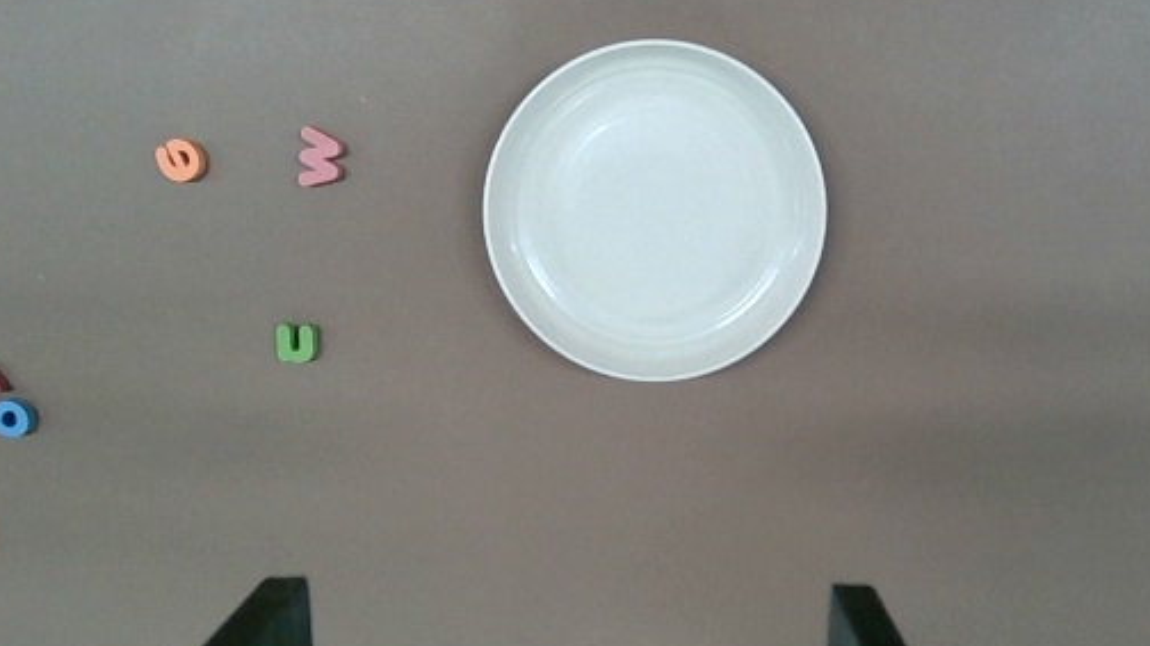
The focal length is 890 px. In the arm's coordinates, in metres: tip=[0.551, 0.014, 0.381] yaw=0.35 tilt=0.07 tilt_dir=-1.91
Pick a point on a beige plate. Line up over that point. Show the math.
Beige plate: at (658, 211)
Going straight down, the gripper lands at: (639, 275)
Error right in the picture ≈ 0.011 m
Error up in the picture ≈ 0.039 m
Picture right, in the arm's axes = (cos(yaw), sin(yaw)) = (cos(0.35), sin(0.35)) = (0.939, 0.343)
Picture up, in the arm's axes = (-sin(yaw), cos(yaw)) = (-0.343, 0.939)
Move = error right * picture right + error up * picture up = 0.011 * (0.939, 0.343) + 0.039 * (-0.343, 0.939) = (-0.003, 0.040) m
Goal = tip + move = (0.551, 0.014) + (-0.003, 0.040) = (0.548, 0.054) m
Length of the move = sqrt((-0.003)^2 + 0.040^2) = 0.040 m
Lined up before moving (within 0.02 m)? 0.040 >= 0.02, so no
